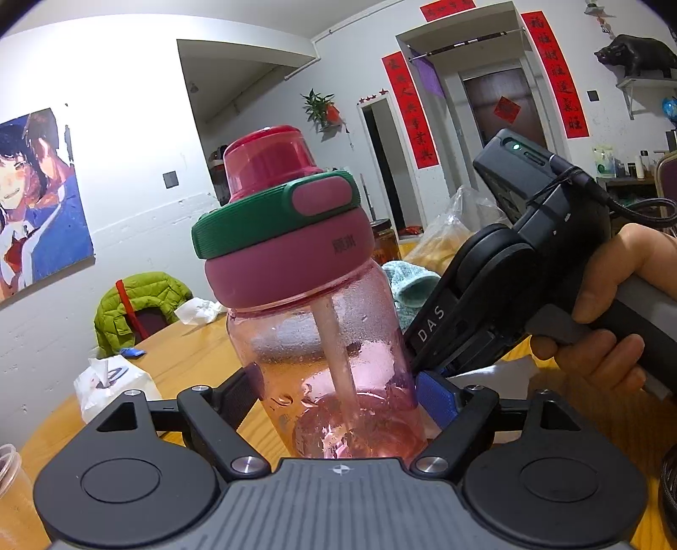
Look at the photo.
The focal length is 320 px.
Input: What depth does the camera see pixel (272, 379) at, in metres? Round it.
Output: Looks like 0.11 m.
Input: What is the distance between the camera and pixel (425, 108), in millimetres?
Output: Roughly 2411 mm from the viewpoint.
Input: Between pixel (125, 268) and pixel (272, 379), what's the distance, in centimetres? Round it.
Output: They're about 187 cm apart.
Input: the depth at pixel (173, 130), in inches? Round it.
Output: Roughly 67 in from the viewpoint.
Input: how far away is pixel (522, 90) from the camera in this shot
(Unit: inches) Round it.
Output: 102 in from the camera.
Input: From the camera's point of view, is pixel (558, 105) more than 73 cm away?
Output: Yes
